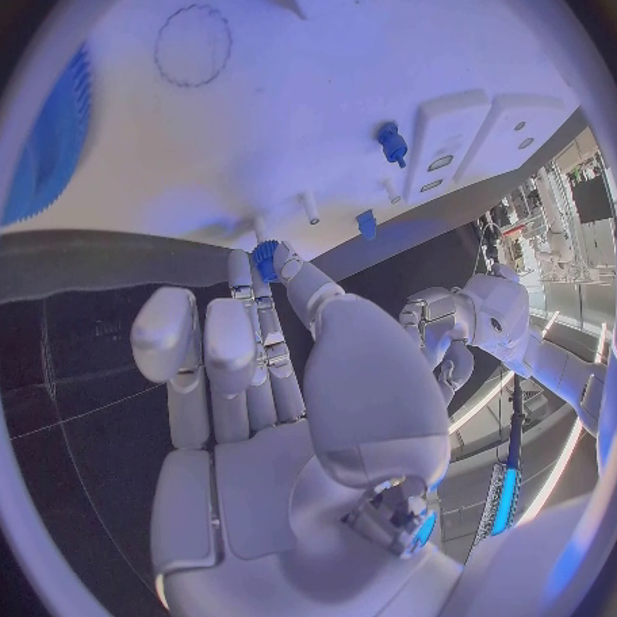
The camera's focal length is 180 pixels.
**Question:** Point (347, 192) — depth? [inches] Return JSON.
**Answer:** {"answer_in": 5.8}

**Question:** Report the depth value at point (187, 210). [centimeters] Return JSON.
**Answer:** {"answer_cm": 9.2}

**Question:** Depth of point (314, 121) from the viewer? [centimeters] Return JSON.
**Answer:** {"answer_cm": 7.3}

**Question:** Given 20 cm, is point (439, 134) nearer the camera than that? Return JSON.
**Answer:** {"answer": true}

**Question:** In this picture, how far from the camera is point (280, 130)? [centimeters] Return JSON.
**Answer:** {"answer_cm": 7.2}

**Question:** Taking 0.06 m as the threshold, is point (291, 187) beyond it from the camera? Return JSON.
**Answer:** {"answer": true}

